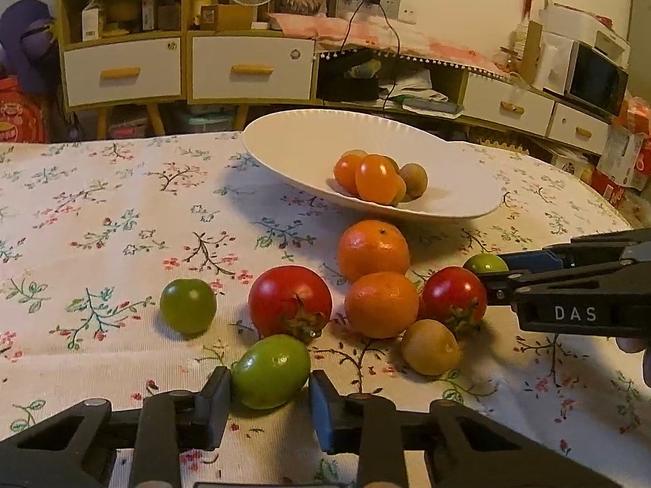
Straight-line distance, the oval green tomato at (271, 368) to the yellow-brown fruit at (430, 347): 8 cm.
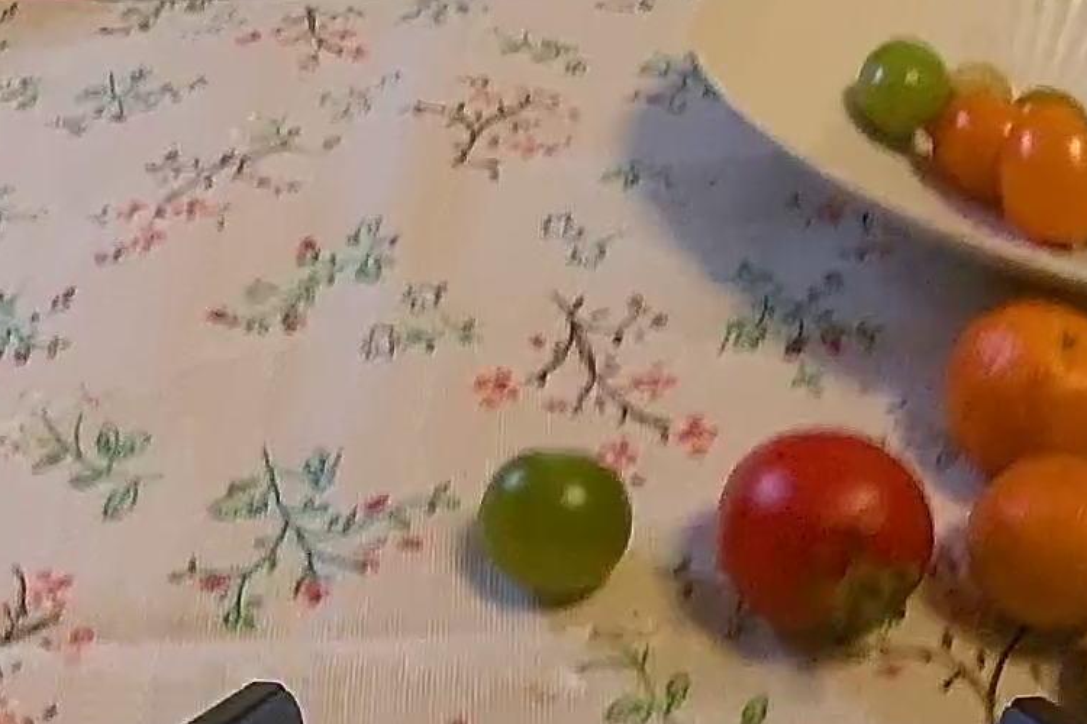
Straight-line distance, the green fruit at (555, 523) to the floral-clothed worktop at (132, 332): 13 cm.
